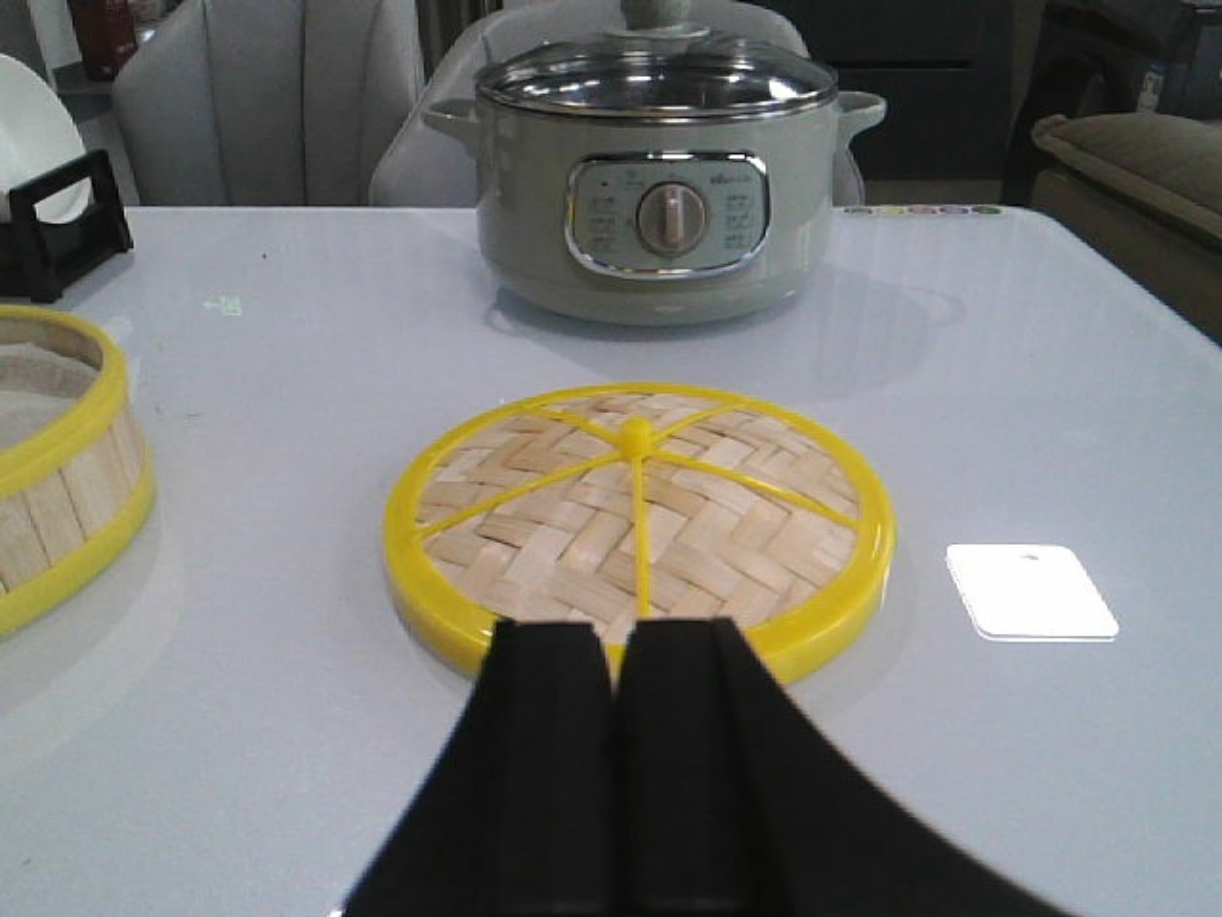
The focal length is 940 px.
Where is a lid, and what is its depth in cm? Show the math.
Position in the image: (608, 507)
Endpoints: (386, 522), (892, 537)
Span in the image = sqrt((892 - 386)^2 + (537 - 522)^2) = 506 px
Physical span ≈ 21.2 cm
Distance = focal length * physical span / span in the image = 940 * 21.2 / 506 = 39.4 cm
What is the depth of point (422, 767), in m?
0.314
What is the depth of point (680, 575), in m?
0.355
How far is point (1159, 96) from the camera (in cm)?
155.9
